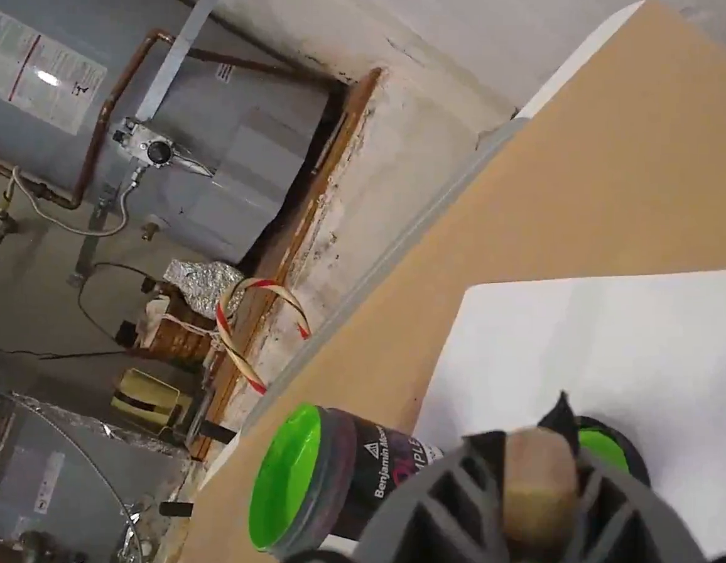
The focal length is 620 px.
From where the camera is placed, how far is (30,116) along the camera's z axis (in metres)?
1.591

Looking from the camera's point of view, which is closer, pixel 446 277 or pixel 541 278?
pixel 541 278

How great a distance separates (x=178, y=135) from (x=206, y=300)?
1.593ft

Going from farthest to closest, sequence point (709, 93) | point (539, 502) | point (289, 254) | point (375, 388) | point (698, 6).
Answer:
1. point (289, 254)
2. point (698, 6)
3. point (375, 388)
4. point (709, 93)
5. point (539, 502)

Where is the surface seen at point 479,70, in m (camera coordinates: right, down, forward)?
(0.296, -0.579, 1.623)

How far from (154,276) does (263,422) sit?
4.991 feet

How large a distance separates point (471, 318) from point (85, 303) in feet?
6.376

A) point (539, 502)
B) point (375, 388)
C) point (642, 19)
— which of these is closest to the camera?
point (539, 502)

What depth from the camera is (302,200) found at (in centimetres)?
175.5

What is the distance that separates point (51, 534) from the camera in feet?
5.067

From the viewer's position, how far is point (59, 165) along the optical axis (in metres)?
1.700

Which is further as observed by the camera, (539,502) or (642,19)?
(642,19)

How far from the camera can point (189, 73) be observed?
1654mm

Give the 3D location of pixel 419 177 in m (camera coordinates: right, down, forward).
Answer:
(0.150, -0.306, 1.780)

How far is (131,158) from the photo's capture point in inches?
64.25

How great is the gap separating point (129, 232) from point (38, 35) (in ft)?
2.095

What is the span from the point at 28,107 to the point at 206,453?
3.117 ft

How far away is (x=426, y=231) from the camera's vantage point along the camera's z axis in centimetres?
46.2

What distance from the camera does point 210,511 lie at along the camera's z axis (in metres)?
0.617

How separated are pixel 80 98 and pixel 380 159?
76.4cm

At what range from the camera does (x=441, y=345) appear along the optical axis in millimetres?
371

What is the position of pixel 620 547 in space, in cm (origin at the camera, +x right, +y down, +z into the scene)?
(3.7, 4.0, 8.3)

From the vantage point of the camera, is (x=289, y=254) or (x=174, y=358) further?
(x=174, y=358)
